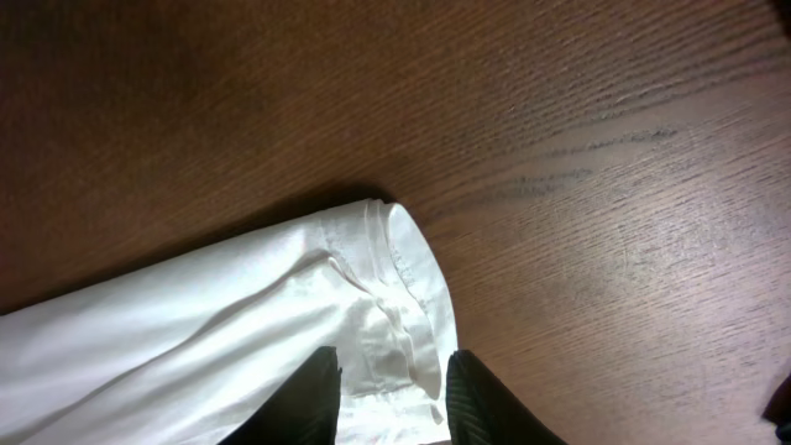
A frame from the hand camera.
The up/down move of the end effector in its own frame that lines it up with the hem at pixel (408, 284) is 2.9 cm down.
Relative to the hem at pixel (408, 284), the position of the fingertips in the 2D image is lower.
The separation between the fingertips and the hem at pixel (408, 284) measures 8.5 cm.
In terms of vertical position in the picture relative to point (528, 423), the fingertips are further up.
